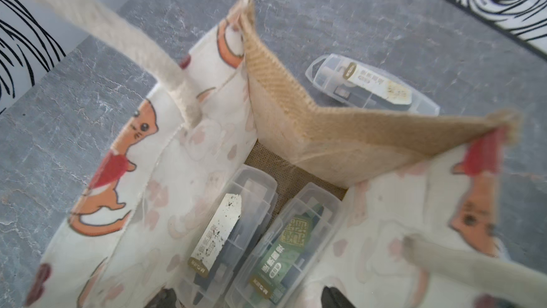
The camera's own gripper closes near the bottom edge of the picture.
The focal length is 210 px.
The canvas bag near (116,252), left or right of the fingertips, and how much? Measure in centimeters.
From here, 7.4 centimeters to the left.
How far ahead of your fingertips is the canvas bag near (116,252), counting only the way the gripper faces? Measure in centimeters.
Around 2.4 centimeters forward.
